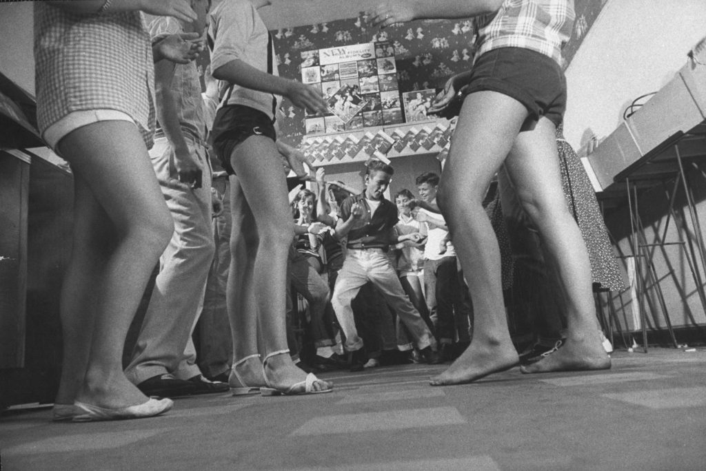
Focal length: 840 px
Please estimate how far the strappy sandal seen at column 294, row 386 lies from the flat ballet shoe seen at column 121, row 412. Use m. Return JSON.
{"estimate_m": 0.49}

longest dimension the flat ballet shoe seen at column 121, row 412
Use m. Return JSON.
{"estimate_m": 0.23}

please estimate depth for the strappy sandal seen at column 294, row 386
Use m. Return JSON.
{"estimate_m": 2.22}

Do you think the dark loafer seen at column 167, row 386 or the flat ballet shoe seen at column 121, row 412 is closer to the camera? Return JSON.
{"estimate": "flat ballet shoe"}

